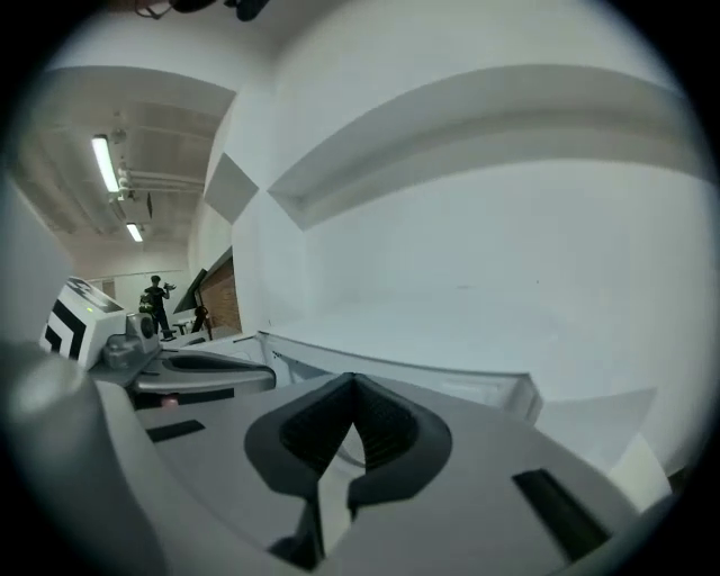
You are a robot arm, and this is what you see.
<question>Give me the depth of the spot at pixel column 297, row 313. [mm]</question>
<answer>636 mm</answer>
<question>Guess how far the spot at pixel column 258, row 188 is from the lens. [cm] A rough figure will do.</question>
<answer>54 cm</answer>
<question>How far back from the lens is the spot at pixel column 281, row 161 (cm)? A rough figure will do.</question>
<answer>49 cm</answer>
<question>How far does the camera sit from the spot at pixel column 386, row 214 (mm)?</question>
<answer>470 mm</answer>
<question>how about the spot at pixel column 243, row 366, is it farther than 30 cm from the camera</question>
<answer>no</answer>
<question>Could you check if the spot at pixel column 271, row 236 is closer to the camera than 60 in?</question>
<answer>yes</answer>
